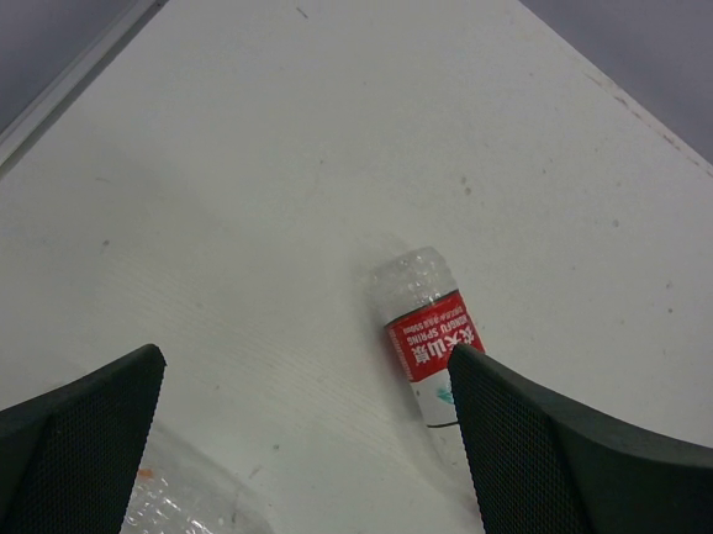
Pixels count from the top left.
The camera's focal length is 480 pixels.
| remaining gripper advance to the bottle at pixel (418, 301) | 149 mm. |
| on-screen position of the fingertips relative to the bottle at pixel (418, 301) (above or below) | Below. |
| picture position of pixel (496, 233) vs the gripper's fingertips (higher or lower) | Higher. |
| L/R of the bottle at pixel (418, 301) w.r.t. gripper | Right. |
